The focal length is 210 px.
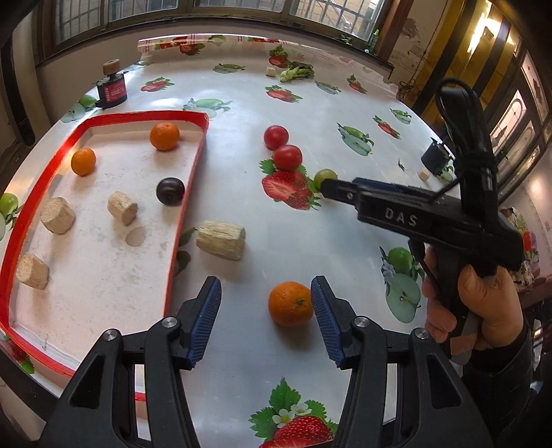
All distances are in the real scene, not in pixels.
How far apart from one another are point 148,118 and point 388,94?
79.2 centimetres

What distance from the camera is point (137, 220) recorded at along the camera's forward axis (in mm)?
174

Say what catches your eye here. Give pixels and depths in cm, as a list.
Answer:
- fruit-print tablecloth (242, 103): 32.1 cm
- loose round orange mandarin (291, 303): 13.8 cm
- red-rimmed white tray (186, 193): 16.7 cm
- dark plum (170, 191): 17.5 cm

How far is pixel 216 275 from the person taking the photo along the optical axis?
166 millimetres

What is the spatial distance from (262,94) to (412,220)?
0.371 metres

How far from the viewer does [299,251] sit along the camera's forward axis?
0.193m

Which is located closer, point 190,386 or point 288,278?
point 190,386

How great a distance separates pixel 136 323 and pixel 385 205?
19.1 cm

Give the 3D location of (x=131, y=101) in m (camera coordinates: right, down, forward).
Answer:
(-0.251, -0.236, 0.291)

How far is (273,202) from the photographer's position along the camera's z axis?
21.7cm

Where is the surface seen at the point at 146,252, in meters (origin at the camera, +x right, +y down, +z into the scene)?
(-0.101, 0.023, 0.160)

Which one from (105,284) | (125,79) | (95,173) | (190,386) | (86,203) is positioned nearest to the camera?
(190,386)

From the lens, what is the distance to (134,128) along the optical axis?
234mm

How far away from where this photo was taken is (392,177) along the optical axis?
29.5 centimetres

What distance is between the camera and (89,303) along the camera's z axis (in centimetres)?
12.3

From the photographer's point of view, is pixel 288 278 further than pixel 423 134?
No

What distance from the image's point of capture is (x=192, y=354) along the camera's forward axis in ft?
0.219

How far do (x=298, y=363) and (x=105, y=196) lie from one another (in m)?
0.243
